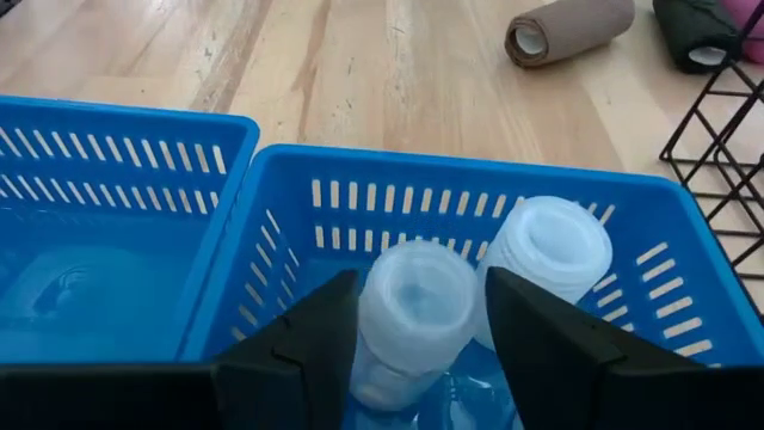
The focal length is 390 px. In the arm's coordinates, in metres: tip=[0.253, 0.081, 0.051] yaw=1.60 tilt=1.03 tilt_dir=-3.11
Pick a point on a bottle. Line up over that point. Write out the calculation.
Bottle: pixel (416, 298)
Spot straight below the gripper: (420, 285)
Error right in the picture ≈ -0.001 m
Error up in the picture ≈ -0.003 m
Picture right, in the arm's axes = (cos(yaw), sin(yaw)) = (cos(1.60), sin(1.60)) = (-0.029, 1.000)
Picture up, in the arm's axes = (-sin(yaw), cos(yaw)) = (-1.000, -0.029)
Move = error right × picture right + error up × picture up = -0.001 × (-0.029, 1.000) + (-0.003) × (-1.000, -0.029) = (0.003, -0.001) m
Target = tip + move = (0.253, 0.081) + (0.003, -0.001) = (0.256, 0.080) m
Distance to move = √(0.003² + (-0.001)²) = 0.003 m
Lined up to begin with (within 0.02 m)? 0.003 < 0.02, so yes
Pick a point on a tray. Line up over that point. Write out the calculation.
Tray: pixel (287, 179)
Spot straight below the gripper: (420, 285)
Error right in the picture ≈ -0.046 m
Error up in the picture ≈ 0.044 m
Picture right, in the arm's axes = (cos(yaw), sin(yaw)) = (cos(1.60), sin(1.60)) = (-0.029, 1.000)
Picture up, in the arm's axes = (-sin(yaw), cos(yaw)) = (-1.000, -0.029)
Move = error right × picture right + error up × picture up = -0.046 × (-0.029, 1.000) + 0.044 × (-1.000, -0.029) = (-0.043, -0.047) m
Target = tip + move = (0.253, 0.081) + (-0.043, -0.047) = (0.210, 0.034) m
Distance to move = √((-0.043)² + (-0.047)²) = 0.064 m
Lined up to begin with (within 0.02 m)? 0.064 ≥ 0.02, so no
